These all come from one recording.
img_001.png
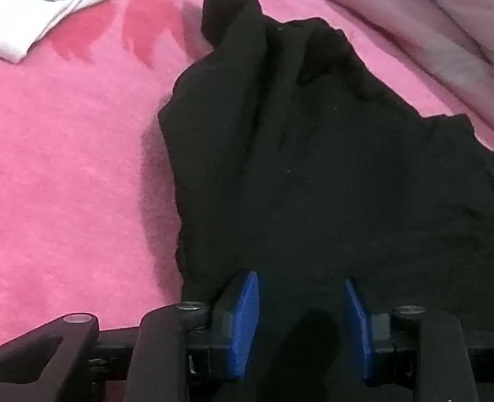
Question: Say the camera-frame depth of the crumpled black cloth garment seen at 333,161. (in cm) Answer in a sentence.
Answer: The camera is 19.9 centimetres from the crumpled black cloth garment seen at 333,161.

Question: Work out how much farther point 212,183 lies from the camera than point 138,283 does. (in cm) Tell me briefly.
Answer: 2.4 centimetres more distance.

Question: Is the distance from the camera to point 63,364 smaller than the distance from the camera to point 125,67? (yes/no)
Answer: yes

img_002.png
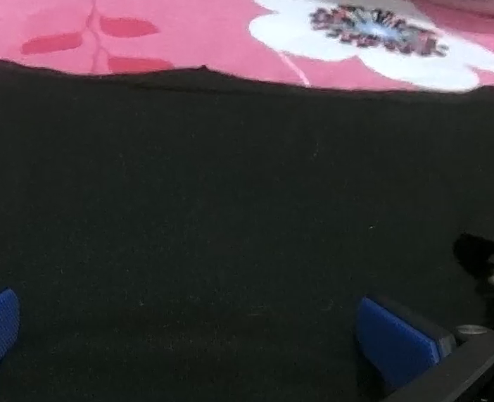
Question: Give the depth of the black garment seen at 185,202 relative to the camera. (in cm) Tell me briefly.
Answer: Maybe 20.1 centimetres.

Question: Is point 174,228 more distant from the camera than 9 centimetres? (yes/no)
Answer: yes

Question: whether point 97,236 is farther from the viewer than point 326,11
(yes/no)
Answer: no

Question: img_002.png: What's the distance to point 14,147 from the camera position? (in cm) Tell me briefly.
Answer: Around 20.9 centimetres.

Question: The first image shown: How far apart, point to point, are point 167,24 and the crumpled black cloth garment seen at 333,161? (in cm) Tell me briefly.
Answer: Best guess: 11.4 centimetres.

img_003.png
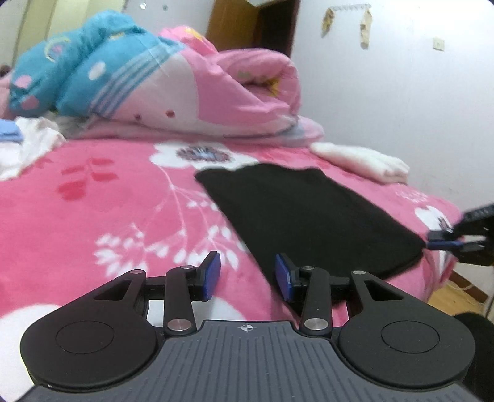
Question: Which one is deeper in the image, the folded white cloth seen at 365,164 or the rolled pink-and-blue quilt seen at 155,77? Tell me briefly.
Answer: Probably the folded white cloth.

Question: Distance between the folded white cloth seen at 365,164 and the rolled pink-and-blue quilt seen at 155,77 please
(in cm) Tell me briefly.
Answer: 57.7 centimetres

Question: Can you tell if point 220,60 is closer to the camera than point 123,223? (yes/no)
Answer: no

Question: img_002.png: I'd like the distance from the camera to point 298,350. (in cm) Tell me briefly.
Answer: 14.6 centimetres from the camera.

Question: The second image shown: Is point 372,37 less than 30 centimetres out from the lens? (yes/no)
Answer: no

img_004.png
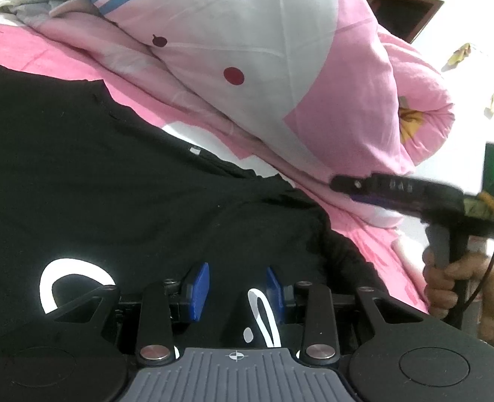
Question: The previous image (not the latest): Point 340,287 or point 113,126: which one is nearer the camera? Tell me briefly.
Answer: It's point 340,287.

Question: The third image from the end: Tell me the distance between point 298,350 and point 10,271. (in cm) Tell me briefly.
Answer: Close to 9.1 centimetres.

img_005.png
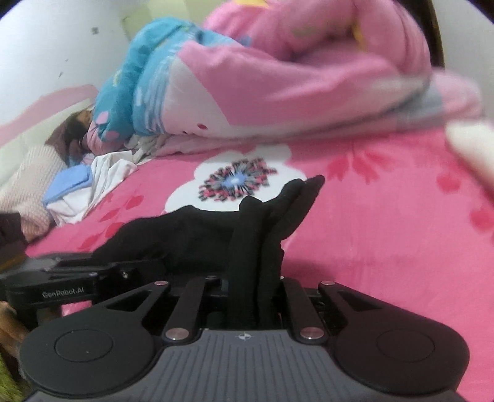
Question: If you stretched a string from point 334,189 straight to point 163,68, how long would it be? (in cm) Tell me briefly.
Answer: 40.2 centimetres or so.

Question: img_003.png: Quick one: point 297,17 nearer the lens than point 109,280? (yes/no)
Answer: no

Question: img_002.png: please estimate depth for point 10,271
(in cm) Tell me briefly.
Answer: Close to 15.3 centimetres.

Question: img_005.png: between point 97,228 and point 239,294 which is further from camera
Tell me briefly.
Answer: Point 97,228, it's more distant.

